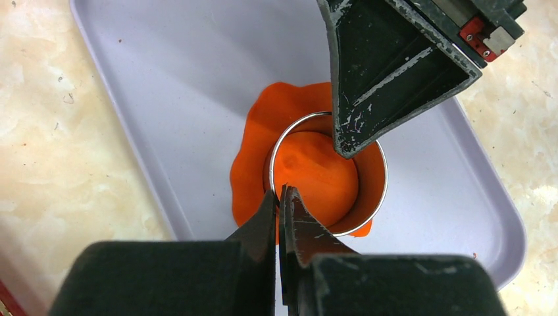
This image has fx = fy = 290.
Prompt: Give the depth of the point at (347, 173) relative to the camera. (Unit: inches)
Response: approx. 7.6 inches

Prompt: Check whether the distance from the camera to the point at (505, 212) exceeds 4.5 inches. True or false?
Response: true

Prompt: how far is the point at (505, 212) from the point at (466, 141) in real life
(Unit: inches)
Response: approx. 2.4 inches

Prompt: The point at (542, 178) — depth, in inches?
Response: approx. 9.4 inches

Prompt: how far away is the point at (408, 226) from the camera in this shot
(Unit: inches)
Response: approx. 7.9 inches

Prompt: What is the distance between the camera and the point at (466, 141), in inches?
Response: approx. 8.8 inches

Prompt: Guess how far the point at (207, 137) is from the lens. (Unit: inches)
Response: approx. 7.0 inches

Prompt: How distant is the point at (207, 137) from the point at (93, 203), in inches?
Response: approx. 2.9 inches

